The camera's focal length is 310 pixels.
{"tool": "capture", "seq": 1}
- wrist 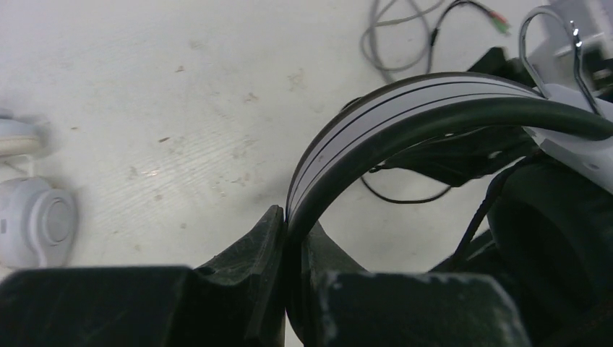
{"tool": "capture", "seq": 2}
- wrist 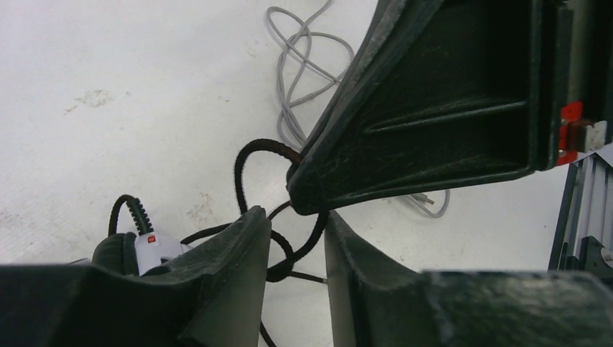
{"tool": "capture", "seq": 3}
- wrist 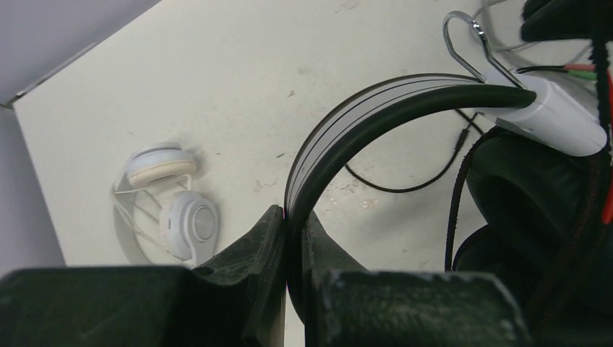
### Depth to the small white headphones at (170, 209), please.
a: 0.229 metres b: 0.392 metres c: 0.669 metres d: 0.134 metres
b

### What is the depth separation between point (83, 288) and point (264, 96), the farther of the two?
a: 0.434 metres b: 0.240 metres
a

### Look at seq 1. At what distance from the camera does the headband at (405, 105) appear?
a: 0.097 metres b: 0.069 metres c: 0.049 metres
a

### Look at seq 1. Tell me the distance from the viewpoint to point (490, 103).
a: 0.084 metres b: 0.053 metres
a

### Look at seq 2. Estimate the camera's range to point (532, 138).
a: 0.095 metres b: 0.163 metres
a

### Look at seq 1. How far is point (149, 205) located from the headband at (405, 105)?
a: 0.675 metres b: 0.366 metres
b

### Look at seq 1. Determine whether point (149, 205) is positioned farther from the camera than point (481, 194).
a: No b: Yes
a

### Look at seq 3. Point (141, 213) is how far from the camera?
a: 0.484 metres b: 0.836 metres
a

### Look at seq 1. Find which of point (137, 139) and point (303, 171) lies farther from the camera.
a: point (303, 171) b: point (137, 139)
b

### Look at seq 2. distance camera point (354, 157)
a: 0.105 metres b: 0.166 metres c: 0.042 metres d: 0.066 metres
a

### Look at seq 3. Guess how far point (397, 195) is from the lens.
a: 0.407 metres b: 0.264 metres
a

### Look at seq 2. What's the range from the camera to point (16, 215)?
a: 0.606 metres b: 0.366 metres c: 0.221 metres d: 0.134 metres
c

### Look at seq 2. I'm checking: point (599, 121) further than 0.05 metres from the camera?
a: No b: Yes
b

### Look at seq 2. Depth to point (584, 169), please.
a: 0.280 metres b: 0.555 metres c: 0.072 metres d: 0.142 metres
b

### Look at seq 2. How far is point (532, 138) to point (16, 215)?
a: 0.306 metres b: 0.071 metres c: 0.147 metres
a

